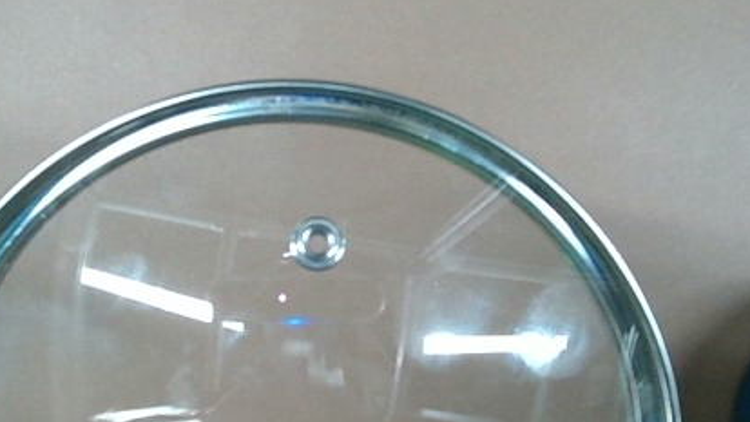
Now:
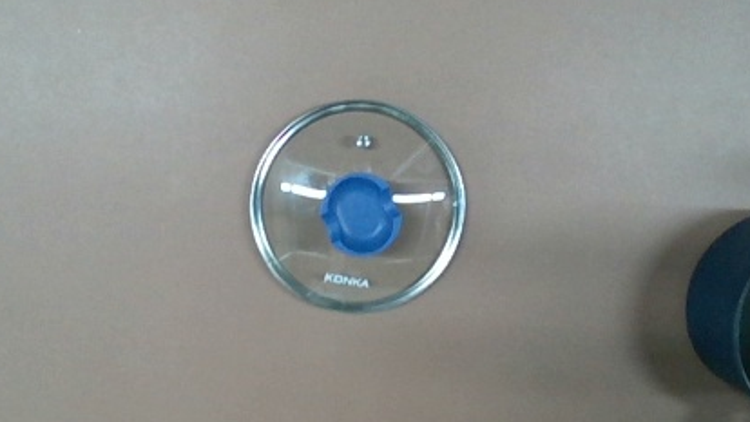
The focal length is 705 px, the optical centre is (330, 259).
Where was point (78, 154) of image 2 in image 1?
out of view
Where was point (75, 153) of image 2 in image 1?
out of view
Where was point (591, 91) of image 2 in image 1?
[618, 109]
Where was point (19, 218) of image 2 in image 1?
out of view
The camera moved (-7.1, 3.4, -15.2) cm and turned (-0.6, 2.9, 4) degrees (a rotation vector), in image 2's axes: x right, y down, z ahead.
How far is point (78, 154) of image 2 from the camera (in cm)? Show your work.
Same point in image 1: out of view, so can't triangulate
Estimated depth ≈ 56.6 cm
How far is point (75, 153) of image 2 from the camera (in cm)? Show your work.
Same point in image 1: out of view, so can't triangulate
Estimated depth ≈ 56.5 cm
